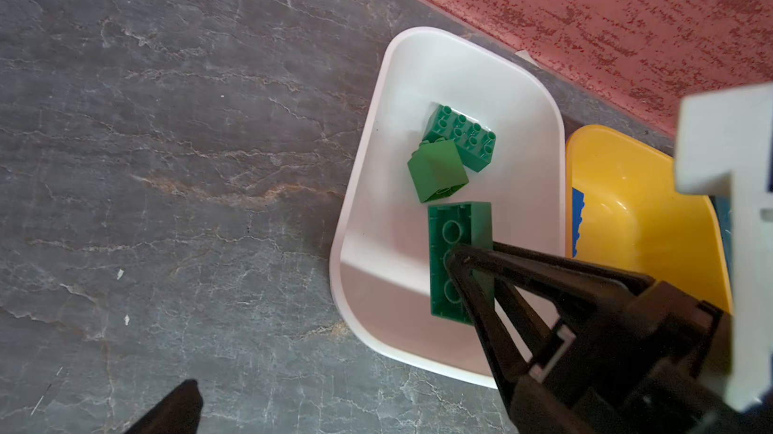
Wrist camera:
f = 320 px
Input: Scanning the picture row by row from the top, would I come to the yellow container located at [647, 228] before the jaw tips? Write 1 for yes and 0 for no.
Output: 1.
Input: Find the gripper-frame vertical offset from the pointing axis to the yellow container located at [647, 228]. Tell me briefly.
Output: The gripper should go 71 millimetres down.
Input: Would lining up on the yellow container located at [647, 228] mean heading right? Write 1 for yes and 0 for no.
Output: 1
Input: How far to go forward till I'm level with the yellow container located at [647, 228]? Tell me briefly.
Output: 223 millimetres or so.
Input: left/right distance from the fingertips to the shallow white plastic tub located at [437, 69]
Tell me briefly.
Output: Approximately 77 millimetres right.
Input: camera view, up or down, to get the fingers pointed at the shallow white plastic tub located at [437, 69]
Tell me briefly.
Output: Direction: up.
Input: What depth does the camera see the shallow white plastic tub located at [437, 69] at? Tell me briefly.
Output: About 291 millimetres from the camera.
